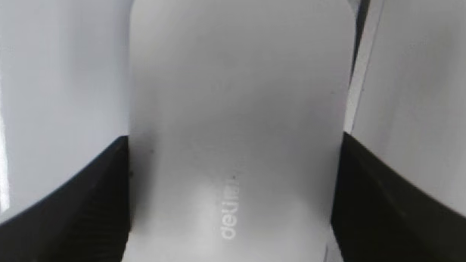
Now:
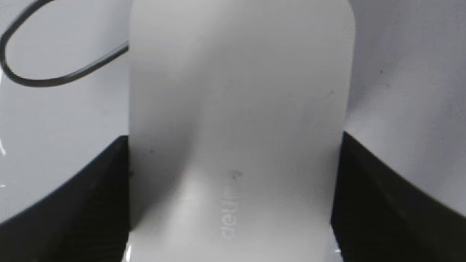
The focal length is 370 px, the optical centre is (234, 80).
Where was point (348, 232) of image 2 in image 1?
on the gripper
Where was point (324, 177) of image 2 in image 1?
moved
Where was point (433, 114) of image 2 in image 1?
out of view
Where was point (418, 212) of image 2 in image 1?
on the gripper
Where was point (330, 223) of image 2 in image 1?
on the gripper
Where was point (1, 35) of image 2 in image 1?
out of view
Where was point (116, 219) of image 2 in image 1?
on the gripper
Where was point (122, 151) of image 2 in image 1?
on the gripper
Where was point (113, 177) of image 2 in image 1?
on the gripper
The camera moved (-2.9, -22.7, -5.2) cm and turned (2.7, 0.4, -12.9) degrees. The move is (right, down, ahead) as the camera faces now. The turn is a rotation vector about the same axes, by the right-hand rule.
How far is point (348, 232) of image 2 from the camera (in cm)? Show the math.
Same point in image 1: it moves with the camera, so can't triangulate
Depth by eye ≈ 10.0 cm
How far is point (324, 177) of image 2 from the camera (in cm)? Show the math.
Same point in image 1: it moved, so can't triangulate
Depth by eye ≈ 10.4 cm
